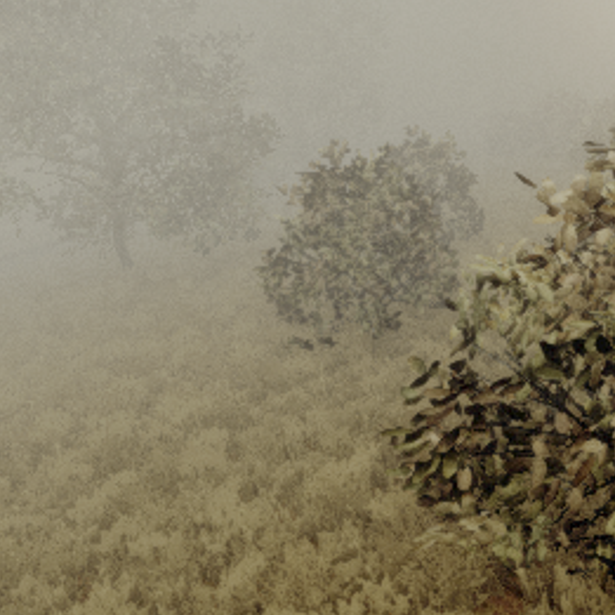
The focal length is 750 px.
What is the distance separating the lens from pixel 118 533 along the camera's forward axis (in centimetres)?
829

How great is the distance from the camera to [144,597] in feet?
24.2

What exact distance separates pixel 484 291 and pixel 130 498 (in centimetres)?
498

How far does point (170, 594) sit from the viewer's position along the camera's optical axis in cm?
735

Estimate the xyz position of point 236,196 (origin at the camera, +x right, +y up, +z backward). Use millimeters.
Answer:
(-2199, 3697, -24901)

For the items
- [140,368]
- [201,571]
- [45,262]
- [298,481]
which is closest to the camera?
[201,571]

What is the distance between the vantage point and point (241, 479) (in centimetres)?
914

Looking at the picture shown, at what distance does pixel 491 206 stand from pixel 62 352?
1511cm

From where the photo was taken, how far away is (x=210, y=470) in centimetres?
956

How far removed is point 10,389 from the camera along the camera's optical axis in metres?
15.8

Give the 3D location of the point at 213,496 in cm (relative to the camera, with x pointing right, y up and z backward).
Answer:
(-102, -213, -908)

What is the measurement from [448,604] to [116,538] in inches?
146

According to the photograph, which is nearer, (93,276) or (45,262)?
(93,276)

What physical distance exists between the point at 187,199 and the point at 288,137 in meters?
25.5

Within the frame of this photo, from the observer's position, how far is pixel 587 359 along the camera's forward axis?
406 centimetres

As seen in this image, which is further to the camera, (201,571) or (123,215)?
(123,215)

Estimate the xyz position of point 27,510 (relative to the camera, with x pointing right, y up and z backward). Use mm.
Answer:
(-3312, -2398, -9853)

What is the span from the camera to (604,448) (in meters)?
4.24

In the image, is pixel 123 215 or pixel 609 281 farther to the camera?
pixel 123 215

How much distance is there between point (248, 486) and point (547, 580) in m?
4.08

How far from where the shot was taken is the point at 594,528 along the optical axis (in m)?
6.41

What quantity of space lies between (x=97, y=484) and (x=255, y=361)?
4.75 metres

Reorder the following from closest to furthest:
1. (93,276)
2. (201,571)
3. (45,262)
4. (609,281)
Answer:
(609,281) → (201,571) → (93,276) → (45,262)
